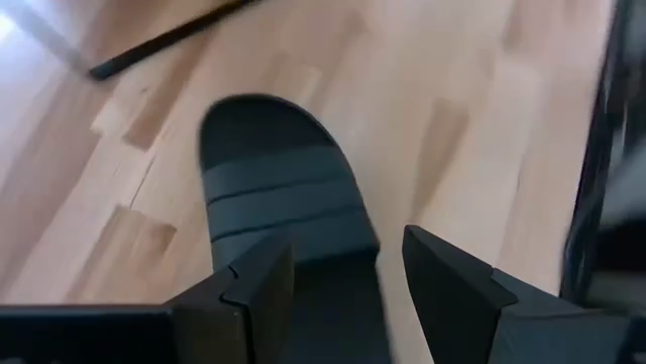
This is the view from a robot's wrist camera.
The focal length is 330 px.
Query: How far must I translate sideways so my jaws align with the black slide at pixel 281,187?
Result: Left by 35 mm
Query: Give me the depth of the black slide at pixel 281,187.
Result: Around 182 mm
